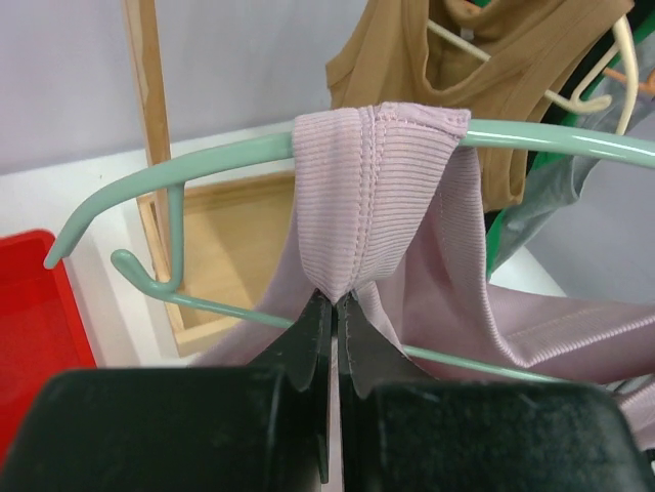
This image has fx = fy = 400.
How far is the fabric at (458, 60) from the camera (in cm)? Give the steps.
Physical size: about 22.6 cm
Endpoints: (331, 60), (579, 60)
Apparent size = 579 - 331 = 248 px
Distance from the camera = focal length * physical size / apparent size = 400 * 22.6 / 248 = 36.5 cm
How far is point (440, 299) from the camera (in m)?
0.18
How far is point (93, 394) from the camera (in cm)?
3.3
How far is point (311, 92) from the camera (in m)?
0.81
